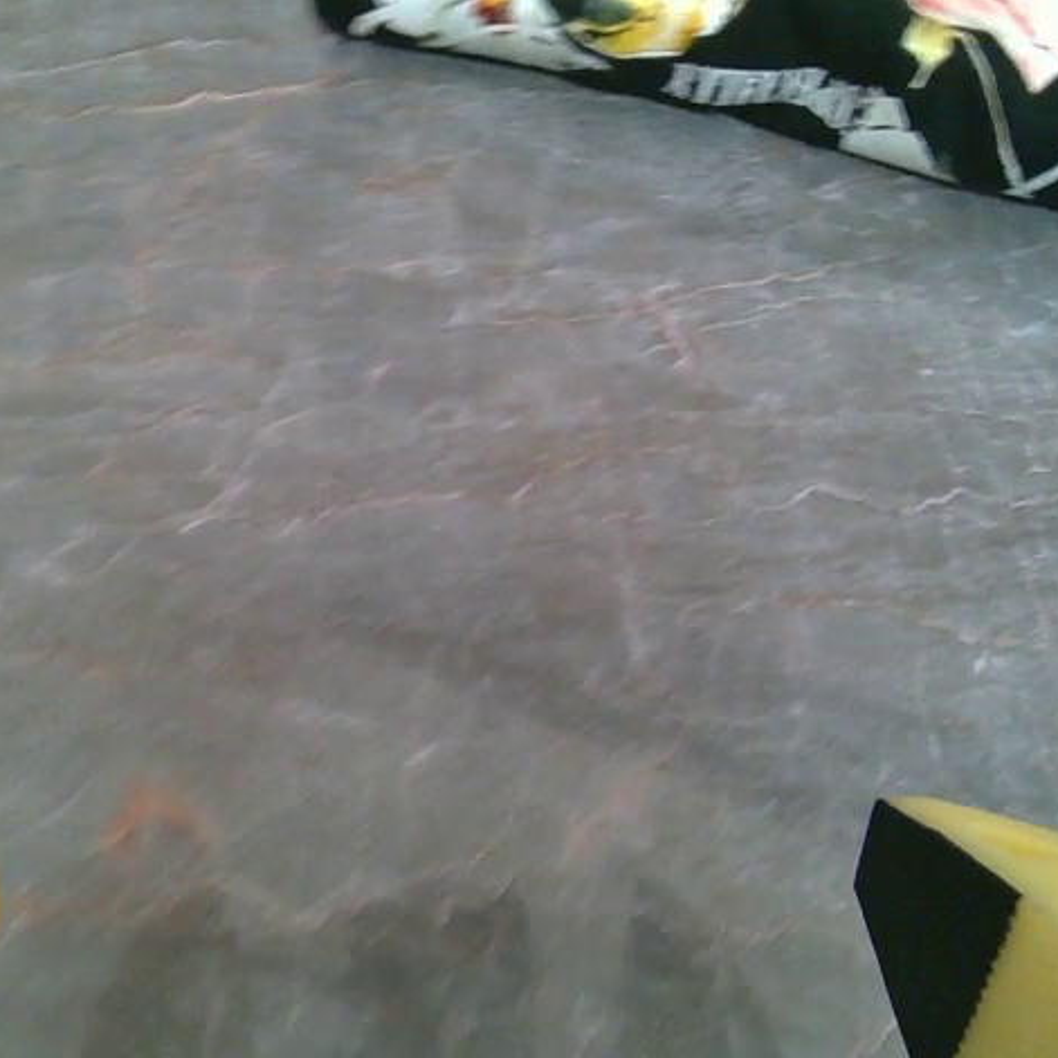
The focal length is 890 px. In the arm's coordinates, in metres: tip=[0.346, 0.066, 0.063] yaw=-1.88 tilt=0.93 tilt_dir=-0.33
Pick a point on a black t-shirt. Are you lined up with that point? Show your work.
Black t-shirt: pixel (993, 86)
Where the gripper would land, going straight down: (421, 890)
Offset right in the picture ≈ 0.118 m
Offset up in the picture ≈ 0.149 m
Picture right, in the arm's axes = (cos(yaw), sin(yaw)) = (cos(-1.88), sin(-1.88)) = (-0.304, -0.953)
Picture up, in the arm's axes = (-sin(yaw), cos(yaw)) = (0.953, -0.304)
Move = offset right × picture right + offset up × picture up = 0.118 × (-0.304, -0.953) + 0.149 × (0.953, -0.304) = (0.106, -0.158) m
Target = tip + move = (0.346, 0.066) + (0.106, -0.158) = (0.452, -0.092) m
Distance to move = √(0.106² + (-0.158)²) = 0.190 m
Lined up (within 0.02 m)? 0.190 ≥ 0.02, so no
